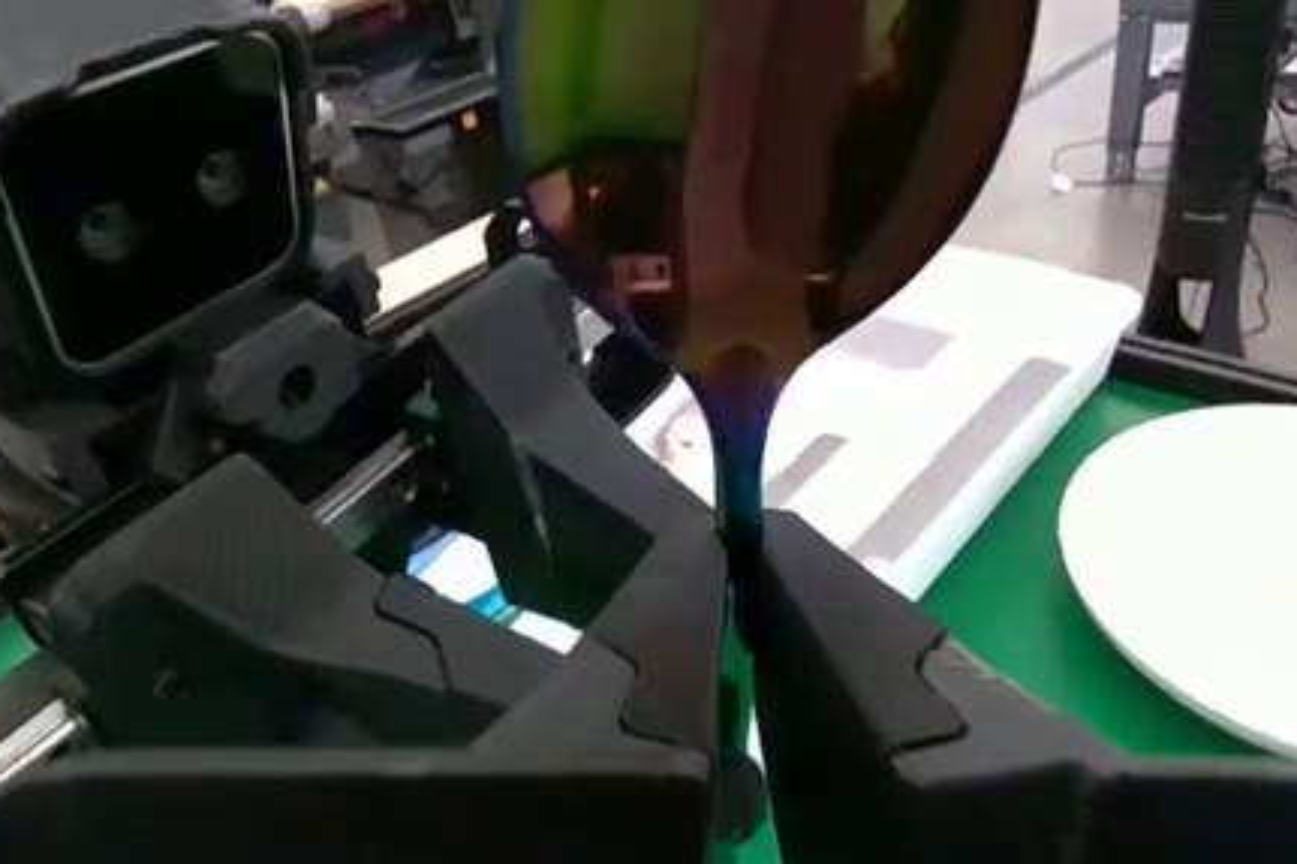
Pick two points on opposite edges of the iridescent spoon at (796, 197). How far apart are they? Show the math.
True size: about 4.2 cm
Edge pixels: (531, 197), (976, 197)
Size in pixels = 976 - 531 = 445 px
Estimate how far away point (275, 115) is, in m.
0.147
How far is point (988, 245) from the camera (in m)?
2.492
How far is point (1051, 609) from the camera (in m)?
0.393
